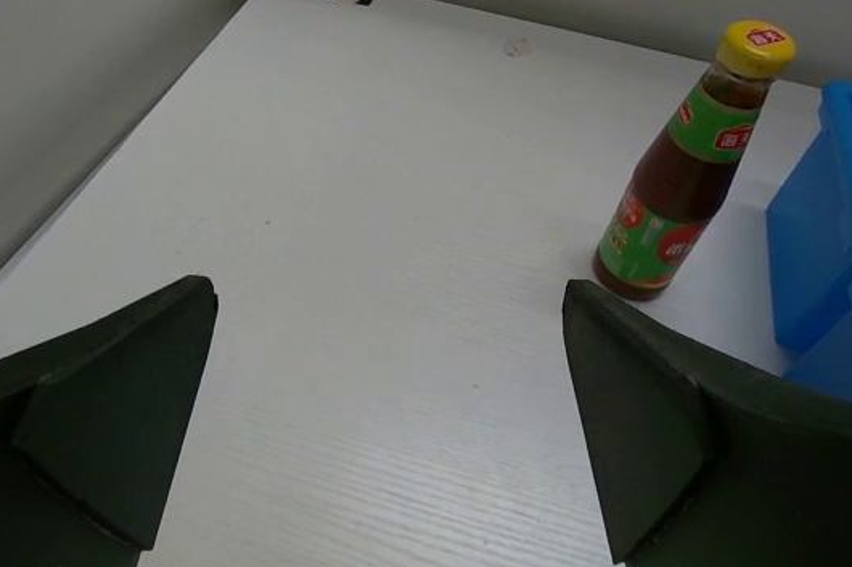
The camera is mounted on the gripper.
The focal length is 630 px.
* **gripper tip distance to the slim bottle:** 10.0 in
